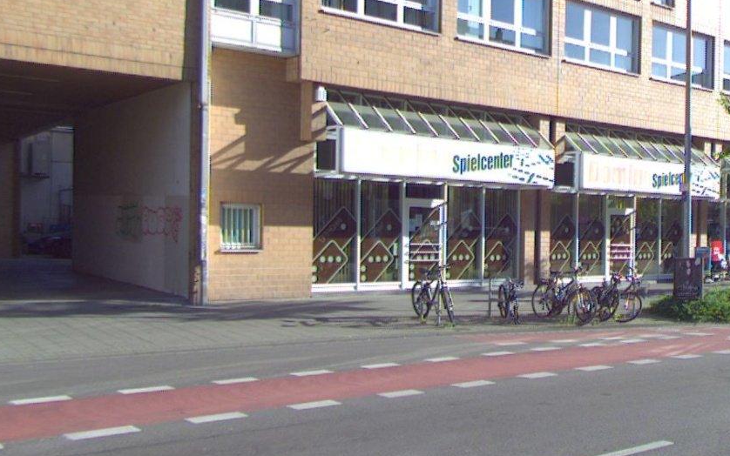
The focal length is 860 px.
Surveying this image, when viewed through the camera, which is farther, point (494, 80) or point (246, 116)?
point (494, 80)

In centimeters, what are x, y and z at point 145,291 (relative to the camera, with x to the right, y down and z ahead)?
(-457, 129, 1906)

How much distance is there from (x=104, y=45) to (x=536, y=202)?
12311 mm

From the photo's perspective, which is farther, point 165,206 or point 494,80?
point 494,80

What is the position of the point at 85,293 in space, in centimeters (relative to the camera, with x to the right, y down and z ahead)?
(-551, 128, 1814)

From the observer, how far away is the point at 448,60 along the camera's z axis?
70.1ft

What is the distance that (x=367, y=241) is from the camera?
2126cm

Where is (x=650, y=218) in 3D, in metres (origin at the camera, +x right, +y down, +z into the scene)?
(9.26, -0.29, 27.19)

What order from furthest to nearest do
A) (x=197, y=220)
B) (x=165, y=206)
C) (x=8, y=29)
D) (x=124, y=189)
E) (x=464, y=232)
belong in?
(x=464, y=232)
(x=124, y=189)
(x=165, y=206)
(x=197, y=220)
(x=8, y=29)

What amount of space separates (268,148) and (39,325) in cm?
681

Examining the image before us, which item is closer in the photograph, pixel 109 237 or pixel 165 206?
pixel 165 206

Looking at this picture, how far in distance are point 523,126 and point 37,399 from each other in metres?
16.6

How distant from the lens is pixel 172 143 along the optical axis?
18753mm

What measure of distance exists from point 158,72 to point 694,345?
11.2 metres

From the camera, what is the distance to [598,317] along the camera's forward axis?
16.5 meters

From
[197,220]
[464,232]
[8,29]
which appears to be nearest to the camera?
[8,29]

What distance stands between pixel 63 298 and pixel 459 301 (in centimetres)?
809

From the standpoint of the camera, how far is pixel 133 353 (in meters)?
12.2

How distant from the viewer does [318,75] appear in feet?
63.8

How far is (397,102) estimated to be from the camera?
75.4 ft

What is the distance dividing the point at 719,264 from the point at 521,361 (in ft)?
69.7

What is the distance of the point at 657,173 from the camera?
991 inches

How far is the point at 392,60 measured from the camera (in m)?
20.5
